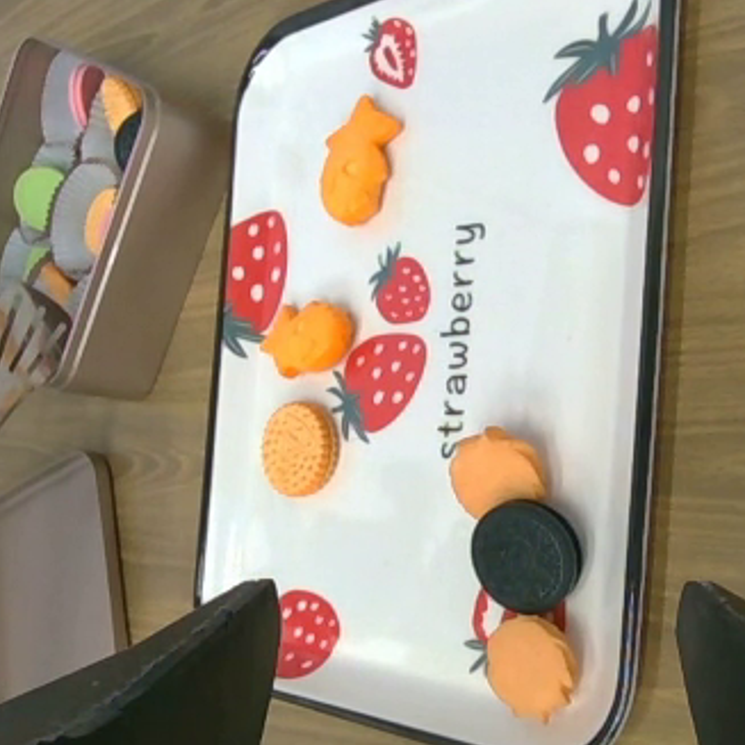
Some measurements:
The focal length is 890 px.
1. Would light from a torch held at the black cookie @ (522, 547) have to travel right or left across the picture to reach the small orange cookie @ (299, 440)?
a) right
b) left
b
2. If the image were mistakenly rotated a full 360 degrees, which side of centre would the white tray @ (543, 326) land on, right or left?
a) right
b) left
a
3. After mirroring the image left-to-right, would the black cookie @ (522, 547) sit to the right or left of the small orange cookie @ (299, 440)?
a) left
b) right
a
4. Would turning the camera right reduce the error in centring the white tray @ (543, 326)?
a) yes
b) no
a
